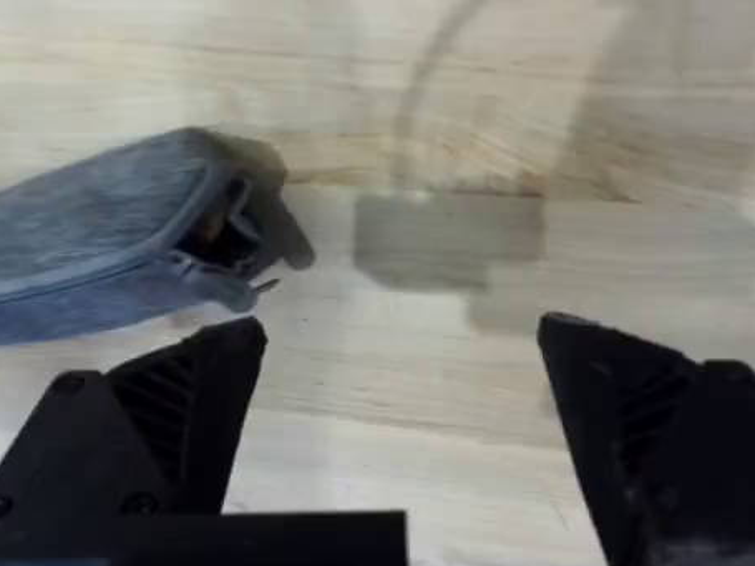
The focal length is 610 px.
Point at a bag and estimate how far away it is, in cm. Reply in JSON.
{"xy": [136, 234], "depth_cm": 25.9}
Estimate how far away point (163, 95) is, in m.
0.314
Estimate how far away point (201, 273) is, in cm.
26.7
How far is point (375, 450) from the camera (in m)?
0.358
